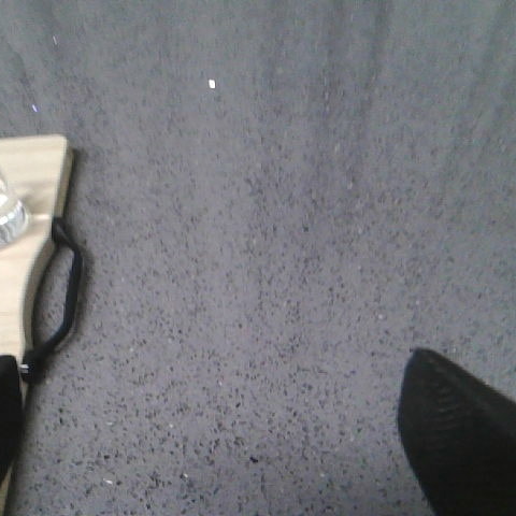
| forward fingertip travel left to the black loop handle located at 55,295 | 19.9cm. |
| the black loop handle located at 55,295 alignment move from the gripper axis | Left by 9.9cm, down by 7.2cm. |
